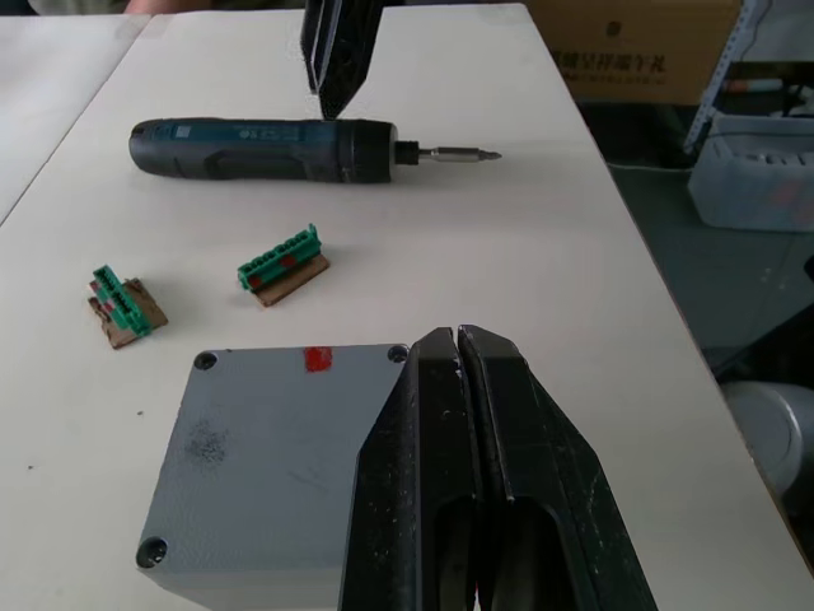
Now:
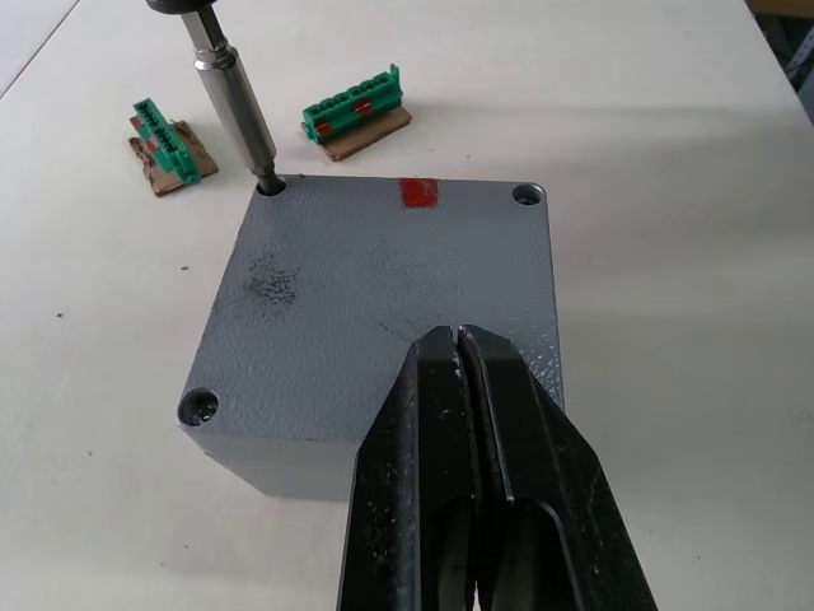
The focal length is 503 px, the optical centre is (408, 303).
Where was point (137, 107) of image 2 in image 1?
[96, 273]
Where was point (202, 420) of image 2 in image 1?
[155, 562]
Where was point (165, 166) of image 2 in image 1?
[121, 324]
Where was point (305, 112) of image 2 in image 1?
[239, 270]
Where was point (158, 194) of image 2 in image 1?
[115, 347]
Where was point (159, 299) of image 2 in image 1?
[118, 445]
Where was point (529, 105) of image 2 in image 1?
[427, 243]
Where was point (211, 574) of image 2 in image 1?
out of view
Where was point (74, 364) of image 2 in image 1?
[42, 512]
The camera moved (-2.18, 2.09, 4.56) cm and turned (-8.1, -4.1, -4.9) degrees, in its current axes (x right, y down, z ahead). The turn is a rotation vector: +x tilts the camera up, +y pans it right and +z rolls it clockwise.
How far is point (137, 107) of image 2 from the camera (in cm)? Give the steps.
Same point in image 1: (96, 273)
Lens distortion: small
With the camera's turn undone = (96, 273) rotated by (8.1, 4.1, 4.9) degrees = (144, 179)
Disparity in y = 179 - 107 = 72 px
Pixels from centre = 179 - 303 = -124 px
Depth = (focal length * move down - pixels from centre * move ahead) / disparity = (503 * 2.09 - (-124) * 4.56) / 72 = (1051.27 - (-565.44)) / 72 = 1616.71 / 72 = 22.5 cm
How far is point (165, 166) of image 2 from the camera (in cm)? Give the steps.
Same point in image 1: (121, 324)
Lens distortion: small
With the camera's turn undone = (121, 324) rotated by (8.1, 4.1, 4.9) degrees = (167, 231)
Disparity in y = 231 - 166 = 65 px
Pixels from centre = 231 - 303 = -72 px
Depth = (focal length * move down - pixels from centre * move ahead) / disparity = (503 * 2.09 - (-72) * 4.56) / 65 = (1051.27 - (-328.32)) / 65 = 1379.59 / 65 = 21.2 cm
